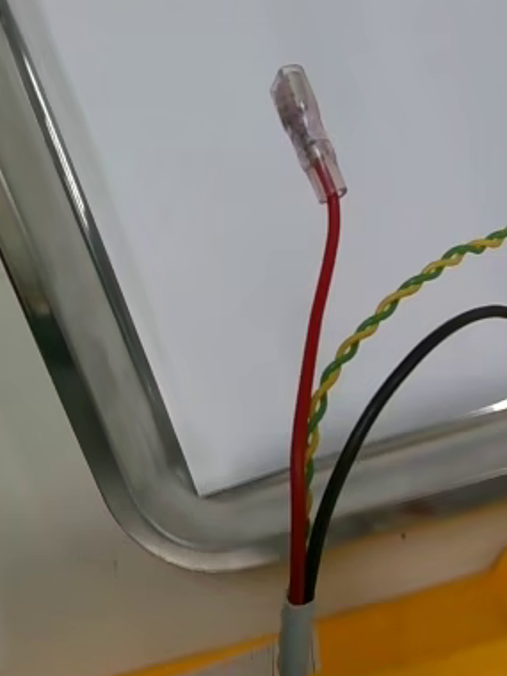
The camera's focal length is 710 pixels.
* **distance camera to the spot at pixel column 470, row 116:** 23 cm
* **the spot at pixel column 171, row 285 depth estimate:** 25 cm
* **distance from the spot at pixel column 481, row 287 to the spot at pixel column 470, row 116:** 6 cm
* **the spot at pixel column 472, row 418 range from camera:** 24 cm
